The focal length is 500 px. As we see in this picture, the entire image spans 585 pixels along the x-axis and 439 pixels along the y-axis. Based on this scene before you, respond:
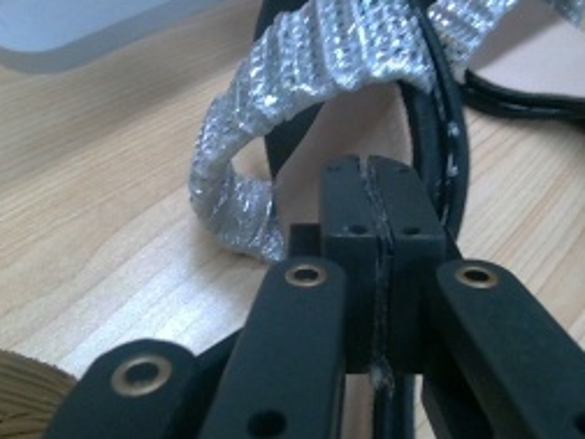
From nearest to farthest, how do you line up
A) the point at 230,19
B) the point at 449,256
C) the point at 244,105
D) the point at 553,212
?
the point at 449,256 → the point at 244,105 → the point at 553,212 → the point at 230,19

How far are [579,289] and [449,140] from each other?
136mm

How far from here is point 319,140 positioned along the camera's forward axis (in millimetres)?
149

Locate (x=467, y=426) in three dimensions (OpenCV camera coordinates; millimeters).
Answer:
(25, 29, 70)

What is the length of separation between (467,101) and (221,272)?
0.141 metres

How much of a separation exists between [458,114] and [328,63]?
29 millimetres

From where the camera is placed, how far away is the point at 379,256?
0.082m

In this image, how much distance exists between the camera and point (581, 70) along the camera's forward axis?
228mm

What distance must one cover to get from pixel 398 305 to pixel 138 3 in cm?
19.7

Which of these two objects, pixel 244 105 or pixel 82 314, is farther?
pixel 82 314

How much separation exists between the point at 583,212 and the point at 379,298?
0.576 feet

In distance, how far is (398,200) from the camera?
0.294ft

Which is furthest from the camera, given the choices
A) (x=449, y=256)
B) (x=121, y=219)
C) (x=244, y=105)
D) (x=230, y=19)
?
(x=230, y=19)

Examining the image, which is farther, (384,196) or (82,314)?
(82,314)

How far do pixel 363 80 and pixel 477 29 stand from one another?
14.2 cm

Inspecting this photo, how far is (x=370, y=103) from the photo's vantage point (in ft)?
0.406

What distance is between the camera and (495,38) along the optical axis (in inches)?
9.34

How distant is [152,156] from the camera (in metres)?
0.199

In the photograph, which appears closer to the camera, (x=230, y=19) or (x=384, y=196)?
(x=384, y=196)

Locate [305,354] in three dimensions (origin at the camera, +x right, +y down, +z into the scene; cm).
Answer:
(0.2, 1.6, 6.1)

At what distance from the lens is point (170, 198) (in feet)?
0.629

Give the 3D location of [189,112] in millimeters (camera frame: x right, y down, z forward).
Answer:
(-43, -45, 211)

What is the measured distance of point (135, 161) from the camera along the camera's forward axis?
7.76 inches
